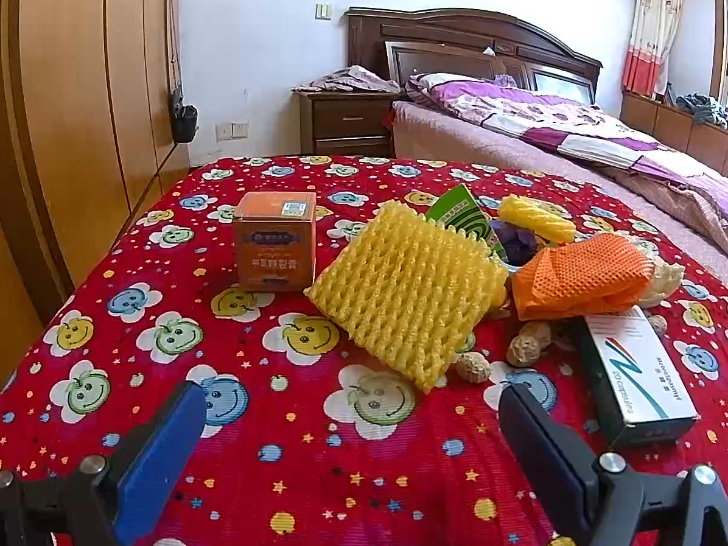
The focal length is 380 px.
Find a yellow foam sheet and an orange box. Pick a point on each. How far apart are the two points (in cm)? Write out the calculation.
Yellow foam sheet: at (411, 285), depth ~ 18.0 cm
Orange box: at (272, 222), depth ~ 19.3 cm
Offset in the image plane ~ 7.8 cm
Depth offset = 19.3 - 18.0 = 1.3 cm
Distance = sqrt(offset in the image plane**2 + depth offset**2) = sqrt(7.8**2 + 1.3**2) = 7.9 cm
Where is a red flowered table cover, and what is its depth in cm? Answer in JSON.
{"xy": [363, 518], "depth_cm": 11.2}
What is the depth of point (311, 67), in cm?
178.6
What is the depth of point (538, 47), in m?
2.010
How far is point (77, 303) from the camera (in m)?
0.201
